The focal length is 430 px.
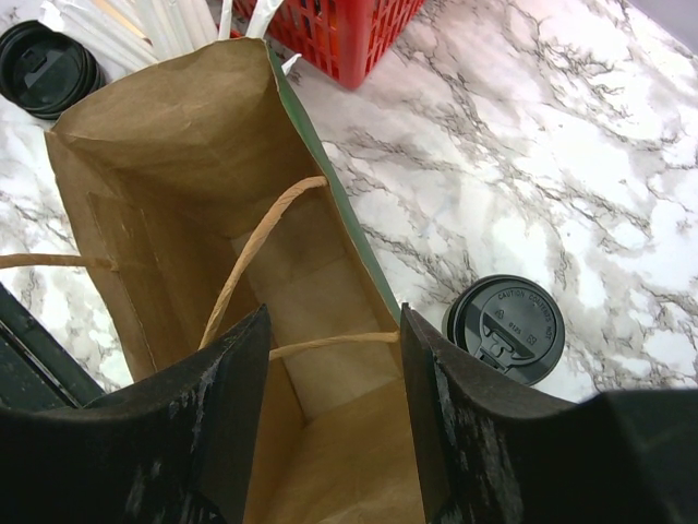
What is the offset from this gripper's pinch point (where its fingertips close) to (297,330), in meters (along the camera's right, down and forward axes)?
(-0.049, 0.047, 0.285)

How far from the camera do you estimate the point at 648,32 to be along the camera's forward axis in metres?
0.48

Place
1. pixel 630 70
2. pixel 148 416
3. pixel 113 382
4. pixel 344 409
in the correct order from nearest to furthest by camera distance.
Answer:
pixel 148 416, pixel 344 409, pixel 113 382, pixel 630 70

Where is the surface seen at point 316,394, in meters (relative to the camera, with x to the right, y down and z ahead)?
(-0.035, 0.129, 0.425)

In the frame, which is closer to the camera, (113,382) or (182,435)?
(182,435)

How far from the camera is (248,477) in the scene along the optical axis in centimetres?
11.9

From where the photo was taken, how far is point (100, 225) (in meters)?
0.19

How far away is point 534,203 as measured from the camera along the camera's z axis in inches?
17.95

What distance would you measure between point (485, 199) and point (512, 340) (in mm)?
183

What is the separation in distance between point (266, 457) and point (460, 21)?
0.48m

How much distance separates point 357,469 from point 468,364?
163 millimetres

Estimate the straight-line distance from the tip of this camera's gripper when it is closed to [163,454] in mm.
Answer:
86

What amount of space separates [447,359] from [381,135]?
1.312 feet

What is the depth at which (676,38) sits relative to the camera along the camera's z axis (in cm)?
47.7

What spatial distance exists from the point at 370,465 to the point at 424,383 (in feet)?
0.49

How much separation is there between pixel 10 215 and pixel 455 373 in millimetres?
542

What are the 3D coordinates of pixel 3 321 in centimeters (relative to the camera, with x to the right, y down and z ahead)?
(-36.9, 6.1, 44.9)

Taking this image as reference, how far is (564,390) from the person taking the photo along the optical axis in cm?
43.4

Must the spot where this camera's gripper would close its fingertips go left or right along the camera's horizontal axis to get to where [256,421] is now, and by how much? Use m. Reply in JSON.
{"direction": "left", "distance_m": 0.023}

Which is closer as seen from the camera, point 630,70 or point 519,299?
point 519,299

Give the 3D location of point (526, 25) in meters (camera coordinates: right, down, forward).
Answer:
(0.197, -0.270, 0.479)

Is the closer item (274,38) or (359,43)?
(359,43)

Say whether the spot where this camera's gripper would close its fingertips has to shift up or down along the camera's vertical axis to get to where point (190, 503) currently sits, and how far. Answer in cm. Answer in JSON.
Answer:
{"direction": "down", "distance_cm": 2.4}

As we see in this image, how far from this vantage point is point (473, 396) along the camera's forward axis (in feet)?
0.25

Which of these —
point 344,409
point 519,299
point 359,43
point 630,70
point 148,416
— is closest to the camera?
point 148,416

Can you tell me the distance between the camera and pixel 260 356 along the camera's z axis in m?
0.13

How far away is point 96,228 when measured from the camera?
0.19 metres
